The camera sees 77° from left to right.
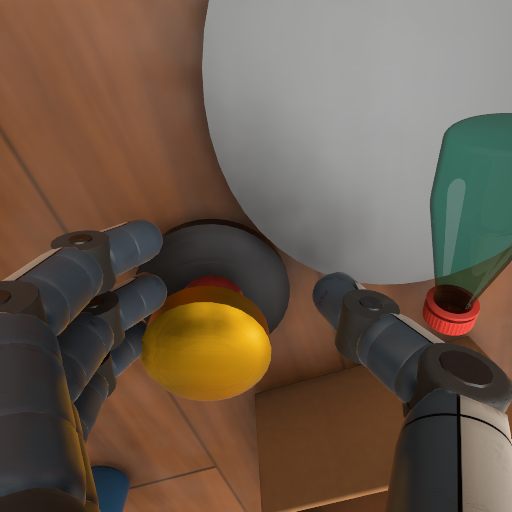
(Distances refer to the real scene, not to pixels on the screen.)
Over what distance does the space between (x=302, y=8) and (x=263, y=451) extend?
215 millimetres

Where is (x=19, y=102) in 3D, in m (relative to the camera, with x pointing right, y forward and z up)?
(-0.102, 0.139, 0.066)

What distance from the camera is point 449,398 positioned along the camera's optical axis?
0.249 ft

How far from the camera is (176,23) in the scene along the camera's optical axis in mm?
130

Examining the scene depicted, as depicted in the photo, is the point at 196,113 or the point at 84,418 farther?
the point at 196,113

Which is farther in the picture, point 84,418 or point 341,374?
point 341,374

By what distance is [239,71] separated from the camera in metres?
0.119

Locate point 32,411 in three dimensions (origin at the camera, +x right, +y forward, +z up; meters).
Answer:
(-0.033, 0.047, -0.023)

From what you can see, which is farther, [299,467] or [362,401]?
[362,401]

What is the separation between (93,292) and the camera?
0.093 metres

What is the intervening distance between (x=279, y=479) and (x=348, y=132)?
0.177 metres

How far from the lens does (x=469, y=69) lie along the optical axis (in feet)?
0.405

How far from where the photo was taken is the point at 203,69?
0.389 feet

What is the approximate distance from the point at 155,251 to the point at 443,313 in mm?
138

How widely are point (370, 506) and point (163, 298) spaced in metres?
0.208

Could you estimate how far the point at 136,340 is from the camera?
131mm

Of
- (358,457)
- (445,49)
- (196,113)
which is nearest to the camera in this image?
(445,49)

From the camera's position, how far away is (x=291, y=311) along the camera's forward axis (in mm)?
197

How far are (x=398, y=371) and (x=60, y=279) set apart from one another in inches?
3.77

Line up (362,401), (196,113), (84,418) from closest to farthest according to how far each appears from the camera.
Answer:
(84,418)
(196,113)
(362,401)

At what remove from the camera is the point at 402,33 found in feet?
0.384

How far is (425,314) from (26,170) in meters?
0.211

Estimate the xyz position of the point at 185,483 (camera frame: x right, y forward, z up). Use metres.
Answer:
(-0.059, 0.271, -0.191)
